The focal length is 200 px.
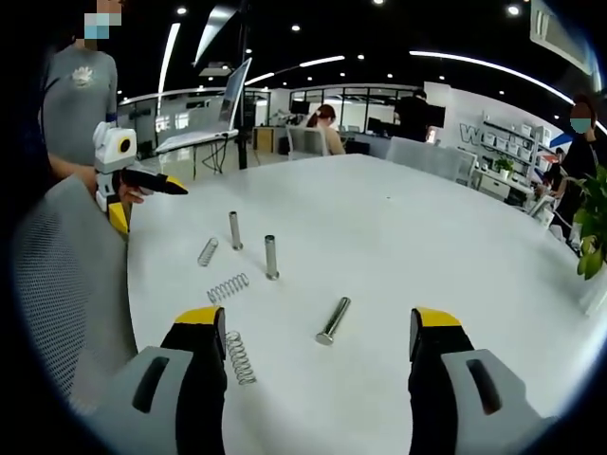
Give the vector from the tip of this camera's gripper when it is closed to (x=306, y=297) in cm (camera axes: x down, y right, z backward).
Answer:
(2.1, -0.9, -9.2)

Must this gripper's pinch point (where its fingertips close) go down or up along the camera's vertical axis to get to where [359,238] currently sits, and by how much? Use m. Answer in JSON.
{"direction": "up", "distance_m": 0.037}

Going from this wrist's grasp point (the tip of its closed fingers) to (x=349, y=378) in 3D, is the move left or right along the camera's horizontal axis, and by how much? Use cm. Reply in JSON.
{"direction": "right", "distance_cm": 2.9}

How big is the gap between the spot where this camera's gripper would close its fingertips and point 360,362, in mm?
78

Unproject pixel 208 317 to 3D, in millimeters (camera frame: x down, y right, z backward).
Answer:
(39, -43, -70)

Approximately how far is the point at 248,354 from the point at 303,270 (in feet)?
0.433

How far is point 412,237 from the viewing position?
13.57 inches

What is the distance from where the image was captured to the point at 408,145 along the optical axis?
1.040 metres

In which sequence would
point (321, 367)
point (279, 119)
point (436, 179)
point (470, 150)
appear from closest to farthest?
point (321, 367) → point (436, 179) → point (470, 150) → point (279, 119)

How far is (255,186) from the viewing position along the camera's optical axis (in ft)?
1.786

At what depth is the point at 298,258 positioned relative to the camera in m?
0.280

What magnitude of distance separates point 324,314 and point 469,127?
547.1 centimetres

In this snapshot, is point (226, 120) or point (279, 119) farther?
point (279, 119)

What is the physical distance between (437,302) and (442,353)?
0.205 meters

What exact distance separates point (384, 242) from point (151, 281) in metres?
0.369

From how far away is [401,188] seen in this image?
62.8 cm

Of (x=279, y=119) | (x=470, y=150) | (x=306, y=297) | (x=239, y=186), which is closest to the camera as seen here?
(x=306, y=297)

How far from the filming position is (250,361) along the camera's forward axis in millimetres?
142

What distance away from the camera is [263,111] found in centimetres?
502.7

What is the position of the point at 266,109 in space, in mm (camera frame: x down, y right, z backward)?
(-3293, -1303, -5017)

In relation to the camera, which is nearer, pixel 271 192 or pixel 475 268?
pixel 475 268

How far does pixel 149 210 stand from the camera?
38.5 cm

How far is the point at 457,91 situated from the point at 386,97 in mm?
2077

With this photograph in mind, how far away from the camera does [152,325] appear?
0.481 feet

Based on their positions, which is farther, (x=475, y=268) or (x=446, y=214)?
(x=446, y=214)

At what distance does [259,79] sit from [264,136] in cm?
189.2

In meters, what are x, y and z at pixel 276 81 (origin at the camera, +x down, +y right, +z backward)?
(-4.195, -1.031, -4.807)
